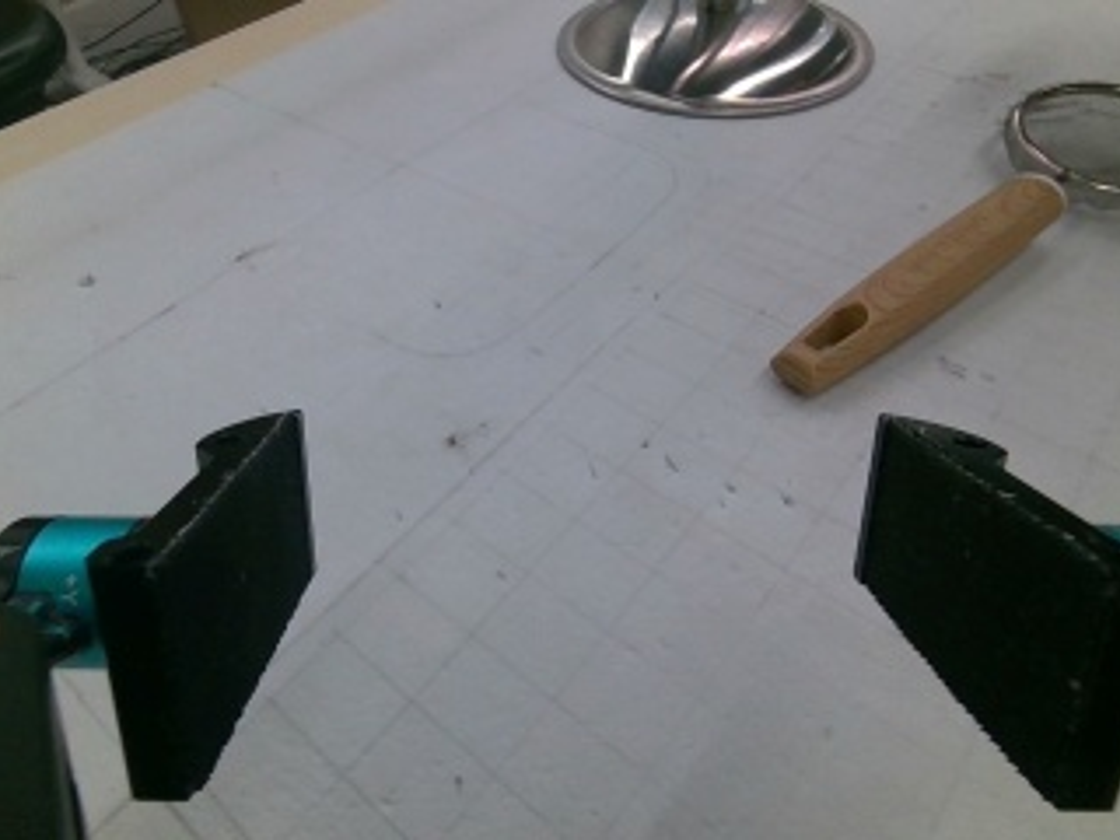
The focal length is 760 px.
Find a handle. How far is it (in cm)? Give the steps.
Position in the image: (950, 260)
Edge pixels: (901, 257), (939, 311)
Size in the image = √((939 − 901)² + (311 − 257)²) = 66 px
True size ≈ 2.0 cm
Distance = focal length × true size / size in the image = 760 × 2.0 / 66 = 23.0 cm
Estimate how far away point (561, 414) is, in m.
0.216
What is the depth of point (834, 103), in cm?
33.7
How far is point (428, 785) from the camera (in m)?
0.149
